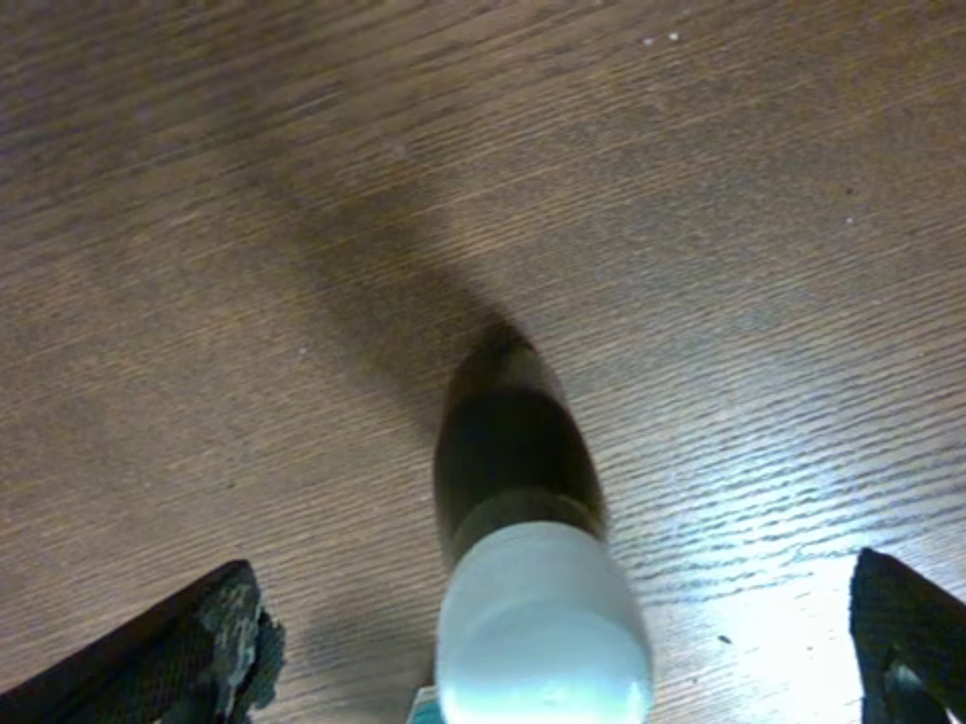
By how much, and which way, is the white cap off to the side of the gripper? Answer in a sentence.
Measured left/right from the fingertips, the white cap sits 0.2 cm right.
